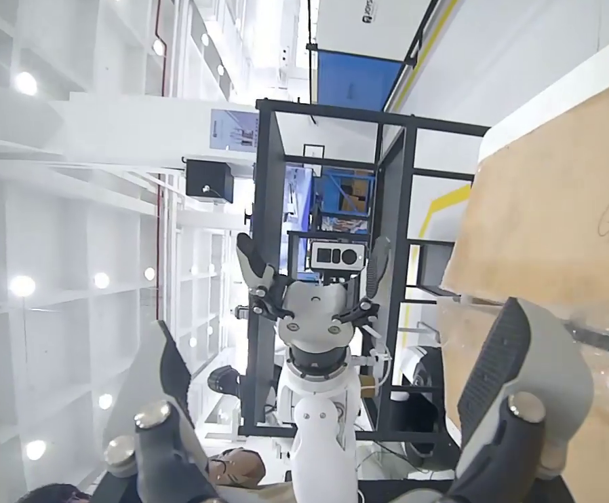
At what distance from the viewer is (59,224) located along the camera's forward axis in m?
3.814

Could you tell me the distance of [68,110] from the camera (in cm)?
357.9

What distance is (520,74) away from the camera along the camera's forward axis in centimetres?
143.5

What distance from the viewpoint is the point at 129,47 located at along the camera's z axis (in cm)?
434.4

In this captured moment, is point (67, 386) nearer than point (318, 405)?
No

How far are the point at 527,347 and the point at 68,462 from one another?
16.537 ft

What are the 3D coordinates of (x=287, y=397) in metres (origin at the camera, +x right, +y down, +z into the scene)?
(-0.021, 0.172, 0.376)

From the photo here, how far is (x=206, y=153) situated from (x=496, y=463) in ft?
12.659

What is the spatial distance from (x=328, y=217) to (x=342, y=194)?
0.959 feet

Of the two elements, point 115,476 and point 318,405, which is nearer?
point 115,476

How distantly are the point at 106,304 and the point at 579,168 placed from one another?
496.3 cm

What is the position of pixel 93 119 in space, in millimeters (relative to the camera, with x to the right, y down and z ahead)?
(-2109, -1310, 3606)

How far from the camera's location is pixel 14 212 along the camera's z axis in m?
3.349

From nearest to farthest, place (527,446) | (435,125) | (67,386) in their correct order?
(527,446)
(435,125)
(67,386)

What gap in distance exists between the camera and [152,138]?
142.76 inches

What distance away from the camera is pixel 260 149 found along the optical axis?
77.7 centimetres

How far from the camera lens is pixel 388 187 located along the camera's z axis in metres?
0.933

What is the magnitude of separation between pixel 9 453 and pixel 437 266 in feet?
13.618

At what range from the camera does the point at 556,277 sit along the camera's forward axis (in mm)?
167

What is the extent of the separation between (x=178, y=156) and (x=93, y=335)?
238.1cm

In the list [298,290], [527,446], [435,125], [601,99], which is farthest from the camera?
[435,125]

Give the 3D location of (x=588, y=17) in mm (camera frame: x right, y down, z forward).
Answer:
(1018, -862, 1051)

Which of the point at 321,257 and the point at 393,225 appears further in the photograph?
the point at 393,225
